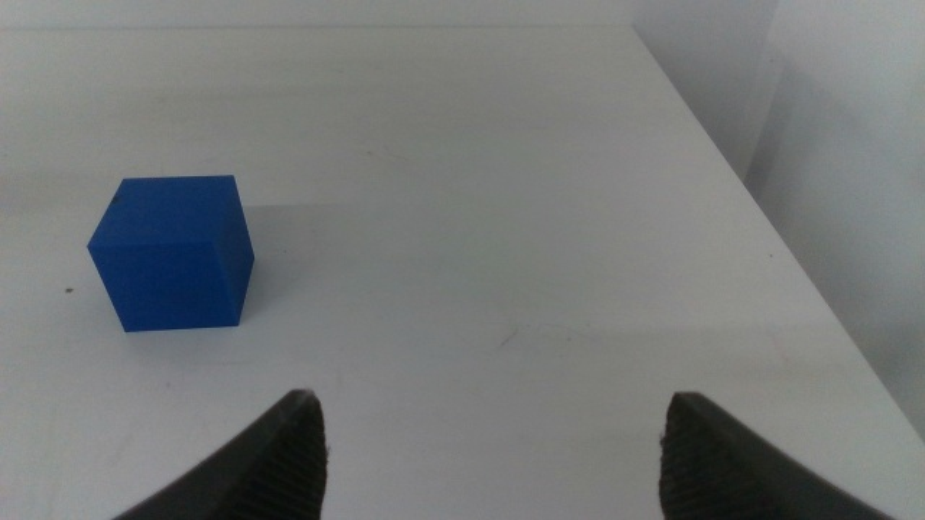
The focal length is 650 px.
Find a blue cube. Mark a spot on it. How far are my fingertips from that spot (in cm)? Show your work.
Where the fingertips would meet: at (499, 432), depth ≈ 11.9 cm
Blue cube: at (172, 253), depth ≈ 27.4 cm
Ahead = object depth - fingertip depth = 27.4 - 11.9 = 15.5 cm
Right of the fingertips ≈ -12.8 cm
Down from the fingertips ≈ -3.4 cm
Distance = √(ahead² + right² + down²) = √(15.5² + (-12.8)² + (-3.4)²) = 20.4 cm
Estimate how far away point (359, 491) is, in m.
0.241
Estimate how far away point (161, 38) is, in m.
0.567
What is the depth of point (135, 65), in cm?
52.2
